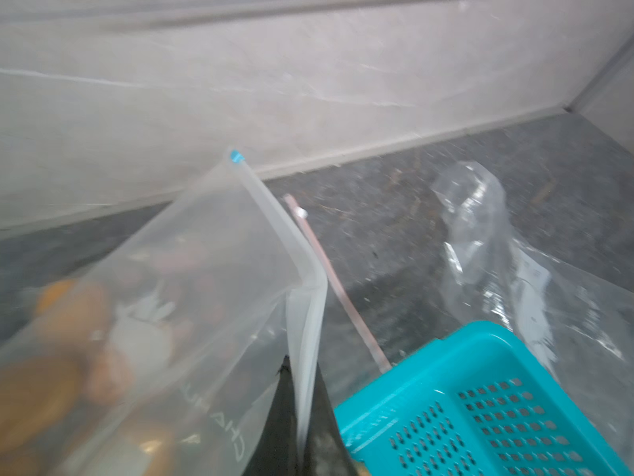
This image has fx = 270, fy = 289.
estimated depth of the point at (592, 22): 47.8 cm
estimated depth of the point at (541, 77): 54.4 cm
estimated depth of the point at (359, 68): 38.1 cm
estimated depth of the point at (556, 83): 57.6 cm
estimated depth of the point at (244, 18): 28.2 cm
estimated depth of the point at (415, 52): 39.4 cm
